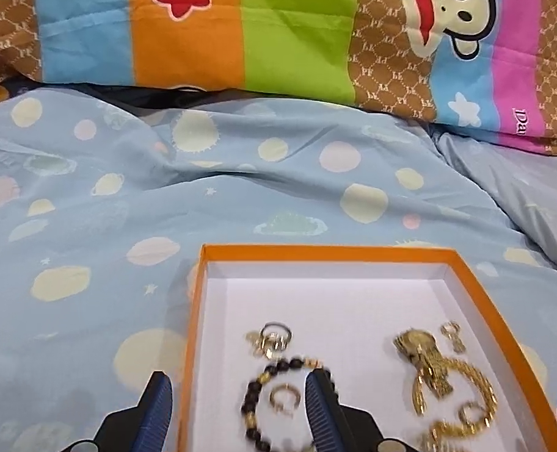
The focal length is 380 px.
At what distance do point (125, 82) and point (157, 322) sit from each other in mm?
329

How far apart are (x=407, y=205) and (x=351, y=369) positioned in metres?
0.211

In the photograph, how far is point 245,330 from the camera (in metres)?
0.238

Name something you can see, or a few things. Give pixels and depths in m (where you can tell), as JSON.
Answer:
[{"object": "gold watch", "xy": [423, 358], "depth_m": 0.214}, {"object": "gold hoop", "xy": [286, 398]}, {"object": "black bead bracelet", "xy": [258, 422]}, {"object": "gold chain", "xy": [475, 410]}, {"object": "earring", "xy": [454, 337], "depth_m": 0.244}]

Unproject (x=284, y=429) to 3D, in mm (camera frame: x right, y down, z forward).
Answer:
(5, 106, 177)

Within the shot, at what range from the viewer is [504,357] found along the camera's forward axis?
0.688 ft

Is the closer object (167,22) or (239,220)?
(239,220)

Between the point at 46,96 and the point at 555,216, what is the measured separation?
65.8 centimetres

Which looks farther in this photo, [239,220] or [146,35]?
[146,35]

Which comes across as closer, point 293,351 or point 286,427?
point 286,427

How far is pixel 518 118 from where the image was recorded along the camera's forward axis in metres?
0.556

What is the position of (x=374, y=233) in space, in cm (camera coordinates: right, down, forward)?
(9.6, 0.6, 36.7)

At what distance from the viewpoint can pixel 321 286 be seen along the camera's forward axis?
0.281 metres

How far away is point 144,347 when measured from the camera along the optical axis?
216 millimetres

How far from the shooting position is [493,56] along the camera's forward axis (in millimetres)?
523

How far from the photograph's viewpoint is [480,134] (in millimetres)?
570

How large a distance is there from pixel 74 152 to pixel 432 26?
1.700 feet

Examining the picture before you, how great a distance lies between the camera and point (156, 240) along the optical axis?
316mm
